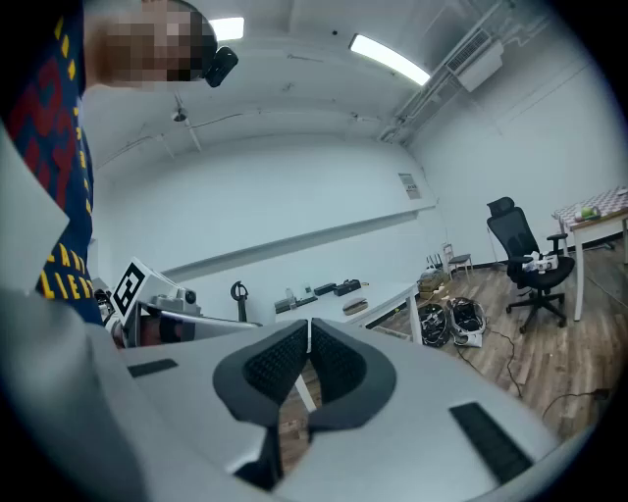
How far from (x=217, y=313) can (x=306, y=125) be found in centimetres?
281.1

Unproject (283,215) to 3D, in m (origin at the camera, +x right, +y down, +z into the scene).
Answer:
(-0.363, -0.369, 1.683)

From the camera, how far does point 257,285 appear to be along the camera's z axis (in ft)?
5.248

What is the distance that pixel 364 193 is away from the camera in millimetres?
2036

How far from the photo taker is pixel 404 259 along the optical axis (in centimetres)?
218.8

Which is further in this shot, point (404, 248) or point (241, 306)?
point (404, 248)

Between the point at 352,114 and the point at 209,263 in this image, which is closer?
the point at 209,263

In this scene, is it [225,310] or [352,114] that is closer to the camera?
[225,310]

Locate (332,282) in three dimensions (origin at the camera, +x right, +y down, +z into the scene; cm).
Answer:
(22.5, 45.5, 181.9)

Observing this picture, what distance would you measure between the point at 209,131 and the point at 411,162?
3.658 m

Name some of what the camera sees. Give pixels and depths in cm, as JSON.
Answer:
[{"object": "case", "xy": [355, 305], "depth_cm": 85.3}]

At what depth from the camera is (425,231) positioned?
94.41 inches

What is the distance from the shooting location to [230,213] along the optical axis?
1539 mm

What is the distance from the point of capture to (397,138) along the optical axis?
245.4 centimetres

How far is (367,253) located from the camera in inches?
79.93

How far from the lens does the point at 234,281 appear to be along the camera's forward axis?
1538 millimetres

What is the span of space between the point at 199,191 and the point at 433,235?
12.567 feet

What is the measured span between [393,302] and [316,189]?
1564 millimetres
